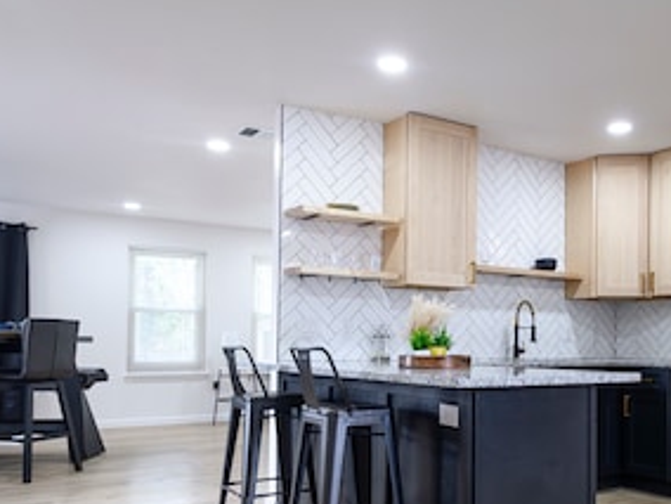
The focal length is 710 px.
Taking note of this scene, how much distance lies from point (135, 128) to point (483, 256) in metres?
2.61

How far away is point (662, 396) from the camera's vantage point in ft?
14.7

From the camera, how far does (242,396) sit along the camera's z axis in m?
3.68

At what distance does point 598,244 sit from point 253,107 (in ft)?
8.87

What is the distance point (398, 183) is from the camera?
184 inches

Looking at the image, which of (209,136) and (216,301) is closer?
(209,136)

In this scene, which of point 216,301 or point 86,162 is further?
point 216,301

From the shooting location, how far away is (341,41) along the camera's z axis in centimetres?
365

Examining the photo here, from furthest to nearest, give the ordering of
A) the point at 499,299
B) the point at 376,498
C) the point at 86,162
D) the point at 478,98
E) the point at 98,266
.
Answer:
the point at 98,266
the point at 86,162
the point at 499,299
the point at 478,98
the point at 376,498

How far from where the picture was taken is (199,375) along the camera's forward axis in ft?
30.8

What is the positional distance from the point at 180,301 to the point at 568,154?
560 centimetres

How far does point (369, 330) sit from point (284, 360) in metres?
0.72

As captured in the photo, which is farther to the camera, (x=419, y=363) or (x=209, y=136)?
(x=209, y=136)

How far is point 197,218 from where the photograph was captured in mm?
9240

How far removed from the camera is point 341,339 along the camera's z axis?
15.2 feet

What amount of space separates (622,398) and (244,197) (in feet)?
14.8

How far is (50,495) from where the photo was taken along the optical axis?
512 centimetres

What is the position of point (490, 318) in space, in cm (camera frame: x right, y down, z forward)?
(118, 50, 528)

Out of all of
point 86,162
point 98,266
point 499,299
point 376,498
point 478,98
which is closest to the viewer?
point 376,498

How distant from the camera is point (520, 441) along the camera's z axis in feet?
8.83

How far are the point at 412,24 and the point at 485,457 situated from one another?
201 centimetres

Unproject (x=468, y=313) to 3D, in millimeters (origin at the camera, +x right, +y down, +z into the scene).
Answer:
(999, 458, 5198)

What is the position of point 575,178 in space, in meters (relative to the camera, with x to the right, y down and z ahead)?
(1.94, -0.59, 5.59)
